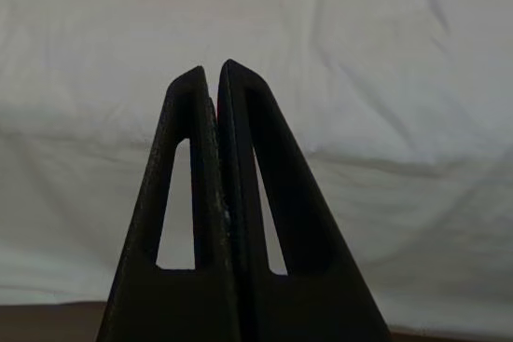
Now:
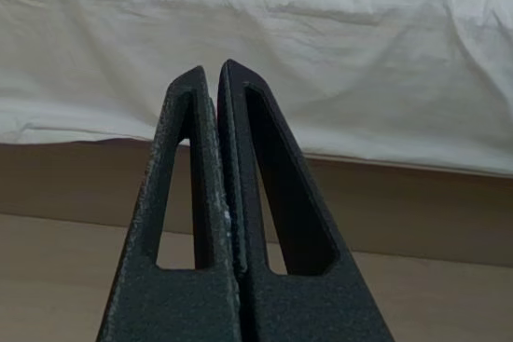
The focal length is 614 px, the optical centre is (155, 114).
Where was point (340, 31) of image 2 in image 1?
[388, 183]
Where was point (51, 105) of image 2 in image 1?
[0, 254]
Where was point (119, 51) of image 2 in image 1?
[86, 199]
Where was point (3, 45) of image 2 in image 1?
out of view
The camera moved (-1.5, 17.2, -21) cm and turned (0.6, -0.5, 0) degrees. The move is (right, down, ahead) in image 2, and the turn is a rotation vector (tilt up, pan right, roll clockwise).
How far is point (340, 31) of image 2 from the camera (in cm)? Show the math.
Match in image 1: (388, 183)
Lens distortion: small
With the camera's turn undone = (388, 183) rotated by (-0.6, 0.5, 0) degrees = (394, 190)
Disparity in y = 190 - 31 = 159 px
Pixels from centre = 190 - 114 = 76 px
Depth = (focal length · move down - pixels from centre · move ahead) / disparity = (614 · 17.2 - 76 · (-21)) / 159 = (10560.8 - (-1596)) / 159 = 12156.8 / 159 = 76.5 cm
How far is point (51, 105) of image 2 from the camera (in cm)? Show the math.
Match in image 1: (0, 254)
Lens distortion: small
With the camera's turn undone = (0, 254) rotated by (-0.6, 0.5, 0) degrees = (5, 260)
Disparity in y = 260 - 105 = 155 px
Pixels from centre = 260 - 114 = 146 px
Depth = (focal length · move down - pixels from centre · move ahead) / disparity = (614 · 17.2 - 146 · (-21)) / 155 = (10560.8 - (-3066)) / 155 = 13626.8 / 155 = 87.9 cm
